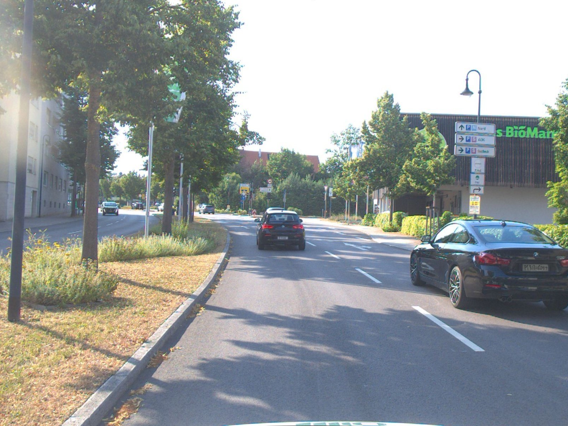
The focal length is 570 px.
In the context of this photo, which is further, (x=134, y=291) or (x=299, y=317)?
(x=134, y=291)

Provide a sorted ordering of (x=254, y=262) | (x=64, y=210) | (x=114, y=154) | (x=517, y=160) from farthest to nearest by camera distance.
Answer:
(x=64, y=210) → (x=114, y=154) → (x=517, y=160) → (x=254, y=262)

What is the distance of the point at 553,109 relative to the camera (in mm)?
13385

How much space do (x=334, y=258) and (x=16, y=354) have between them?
1308 centimetres

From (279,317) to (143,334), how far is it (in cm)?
221

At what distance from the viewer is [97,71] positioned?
31.6 ft

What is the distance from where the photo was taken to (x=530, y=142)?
44.8 metres

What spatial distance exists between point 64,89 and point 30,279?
123 inches

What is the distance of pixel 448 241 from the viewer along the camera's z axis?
10.4 metres

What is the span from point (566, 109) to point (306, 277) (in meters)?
7.35

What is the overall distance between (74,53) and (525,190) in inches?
1809

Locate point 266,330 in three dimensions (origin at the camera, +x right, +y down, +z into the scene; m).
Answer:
(-0.21, 1.43, 7.32)

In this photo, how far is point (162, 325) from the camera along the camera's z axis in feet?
23.0

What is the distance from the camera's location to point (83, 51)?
370 inches

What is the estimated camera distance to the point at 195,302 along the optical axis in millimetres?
8943

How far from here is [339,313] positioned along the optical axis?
844 cm

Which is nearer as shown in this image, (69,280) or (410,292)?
(69,280)

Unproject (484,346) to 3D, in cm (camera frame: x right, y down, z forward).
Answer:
(227, 145, 643)

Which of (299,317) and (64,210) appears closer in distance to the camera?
(299,317)

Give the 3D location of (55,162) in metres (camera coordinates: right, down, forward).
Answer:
(-23.19, -4.89, 59.46)

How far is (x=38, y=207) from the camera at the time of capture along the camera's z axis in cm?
5068

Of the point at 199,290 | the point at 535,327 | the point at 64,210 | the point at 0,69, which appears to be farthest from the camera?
the point at 64,210

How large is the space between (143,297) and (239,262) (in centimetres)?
744
